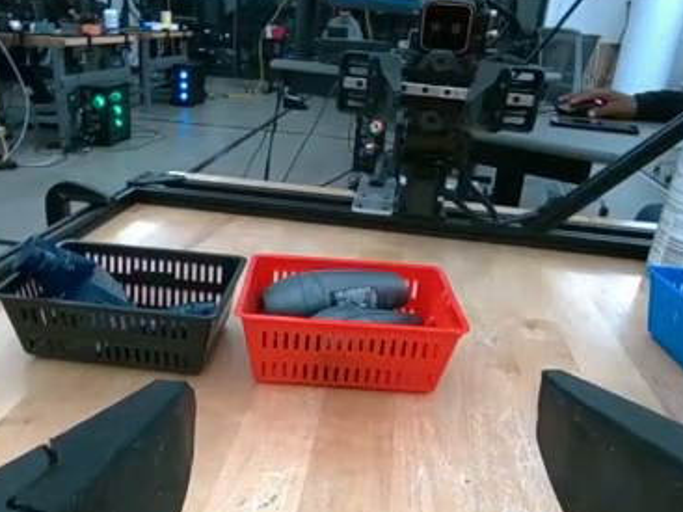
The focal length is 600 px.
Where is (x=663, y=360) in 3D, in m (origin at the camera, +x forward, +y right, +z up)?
(0.501, 0.262, -0.086)

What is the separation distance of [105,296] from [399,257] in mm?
334

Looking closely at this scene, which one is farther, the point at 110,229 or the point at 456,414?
the point at 110,229

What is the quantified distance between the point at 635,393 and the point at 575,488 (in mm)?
402

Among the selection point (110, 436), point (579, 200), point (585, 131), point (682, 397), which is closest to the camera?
point (110, 436)

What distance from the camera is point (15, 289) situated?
0.410m

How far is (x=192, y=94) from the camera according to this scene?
5.614 meters

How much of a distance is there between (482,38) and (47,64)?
16.567 feet

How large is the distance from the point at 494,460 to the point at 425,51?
38.8 centimetres

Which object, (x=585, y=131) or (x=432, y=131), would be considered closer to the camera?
(x=432, y=131)

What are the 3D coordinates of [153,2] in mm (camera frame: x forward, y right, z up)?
(5096, -1596, 2134)

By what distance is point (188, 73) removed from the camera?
5516 mm

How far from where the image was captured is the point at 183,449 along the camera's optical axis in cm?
9.3

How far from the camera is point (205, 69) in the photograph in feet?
17.997

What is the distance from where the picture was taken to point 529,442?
38.1 centimetres

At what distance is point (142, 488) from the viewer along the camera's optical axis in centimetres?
7.7

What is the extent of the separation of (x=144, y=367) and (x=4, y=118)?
5180 mm

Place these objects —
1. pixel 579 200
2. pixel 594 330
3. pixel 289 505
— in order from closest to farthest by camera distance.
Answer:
pixel 289 505 → pixel 594 330 → pixel 579 200

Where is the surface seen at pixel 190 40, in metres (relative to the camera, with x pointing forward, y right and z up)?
(5.314, -1.333, 1.892)

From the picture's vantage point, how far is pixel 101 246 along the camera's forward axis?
1.596 ft

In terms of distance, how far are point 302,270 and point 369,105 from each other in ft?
0.605

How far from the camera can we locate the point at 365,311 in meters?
0.433

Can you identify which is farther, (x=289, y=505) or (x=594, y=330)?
(x=594, y=330)
